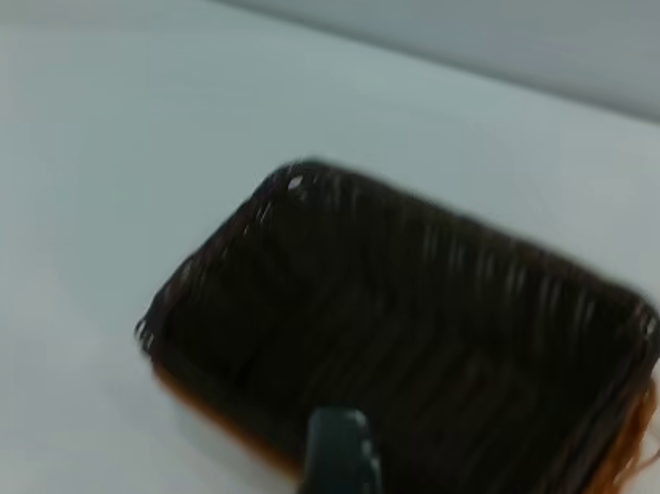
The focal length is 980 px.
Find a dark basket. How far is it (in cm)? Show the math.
Pixel: (495, 361)
Edges: (231, 219), (594, 466)
Apparent size = sqrt((594 - 231)^2 + (466 - 219)^2) = 439 px
True size: about 29.7 cm
Depth = focal length * true size / apparent size = 980 * 29.7 / 439 = 66.3 cm
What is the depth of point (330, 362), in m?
0.75
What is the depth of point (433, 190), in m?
0.84
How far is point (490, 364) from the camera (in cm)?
72.8
